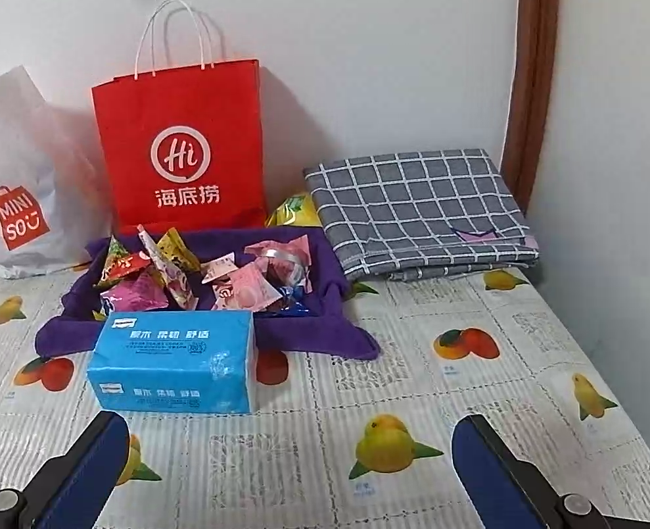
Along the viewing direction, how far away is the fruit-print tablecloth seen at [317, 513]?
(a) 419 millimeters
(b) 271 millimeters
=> b
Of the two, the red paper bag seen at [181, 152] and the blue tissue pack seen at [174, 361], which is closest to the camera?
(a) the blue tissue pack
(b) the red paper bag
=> a
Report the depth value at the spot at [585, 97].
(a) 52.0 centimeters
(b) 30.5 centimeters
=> a
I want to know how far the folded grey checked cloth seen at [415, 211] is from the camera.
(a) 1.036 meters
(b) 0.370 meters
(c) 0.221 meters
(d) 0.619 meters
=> d
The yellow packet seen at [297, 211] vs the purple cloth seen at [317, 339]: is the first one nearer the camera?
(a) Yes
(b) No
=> b
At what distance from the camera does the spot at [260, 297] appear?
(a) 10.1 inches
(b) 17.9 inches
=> b
